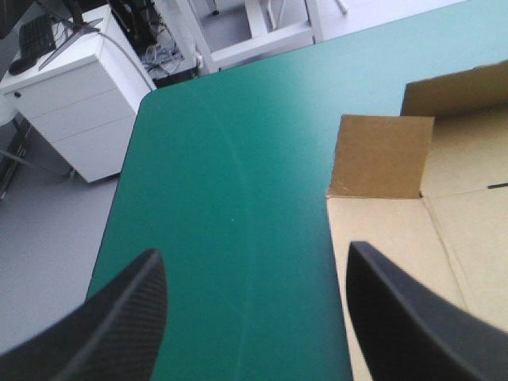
[request] how far left or right do the fingers have to go to be in line with the box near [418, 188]
(1) left by 16.7 centimeters
(2) right by 16.7 centimeters
[reply] 2
[request] From the tips of the fingers, how far forward along the approach axis is the box?
(1) 13.3 centimeters
(2) 25.7 centimeters
(3) 49.7 centimeters
(4) 96.2 centimeters
[reply] 2
